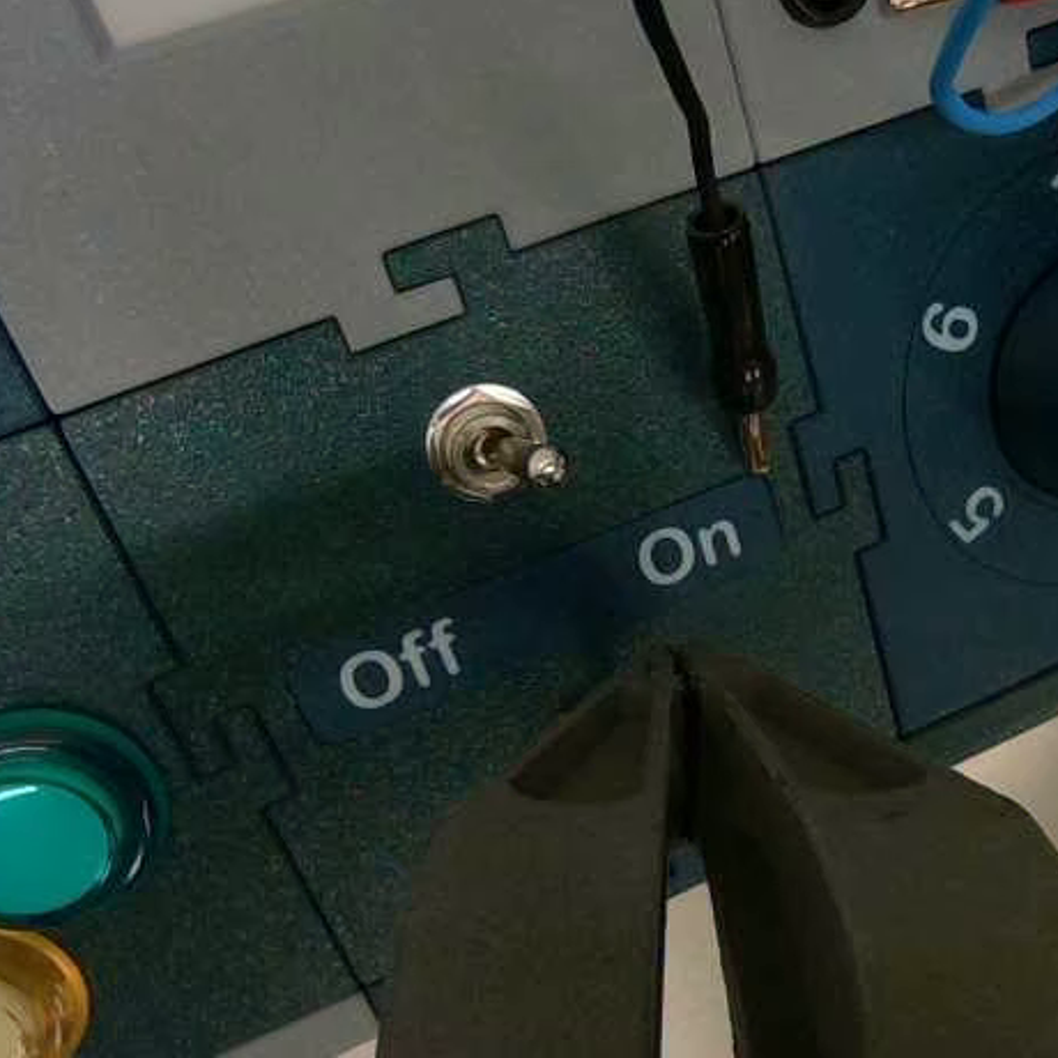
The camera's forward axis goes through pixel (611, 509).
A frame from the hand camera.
**Question:** Suppose the camera sits at the origin with axes x right, y down, z forward. Where, in cm, is the matching top toggle?
**Answer:** (-1.7, -0.9, 14.0)

**Question:** From the gripper camera's point of view, where exactly is the black plug lead? Please answer with x, y, z in cm using the axes x right, y down, z forward.
**Answer:** (1.7, -2.1, 13.0)

